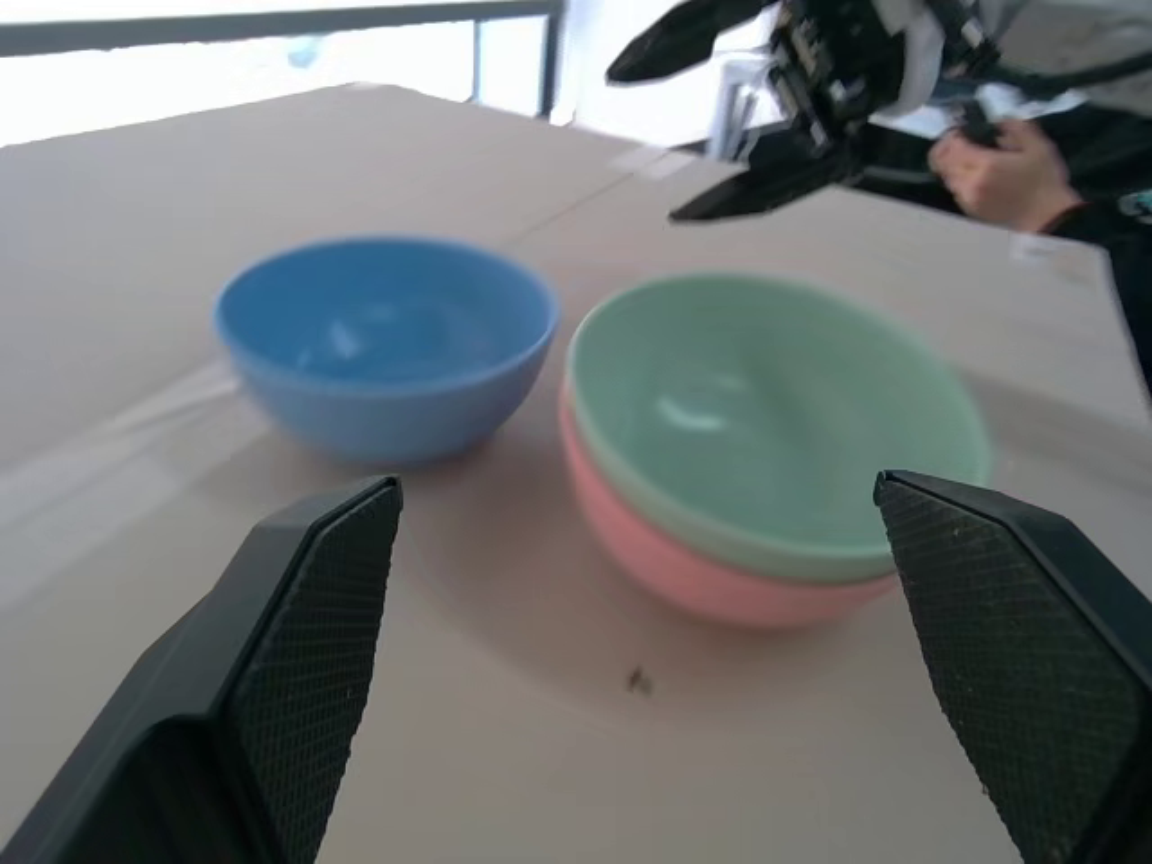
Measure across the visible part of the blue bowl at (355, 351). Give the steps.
Real size ≈ 12.0 cm
Endpoints: (229, 351), (546, 351)
Size in the image = 546 - 229 = 317 px
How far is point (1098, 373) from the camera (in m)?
0.437
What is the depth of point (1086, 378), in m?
0.429
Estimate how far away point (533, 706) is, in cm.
22.0
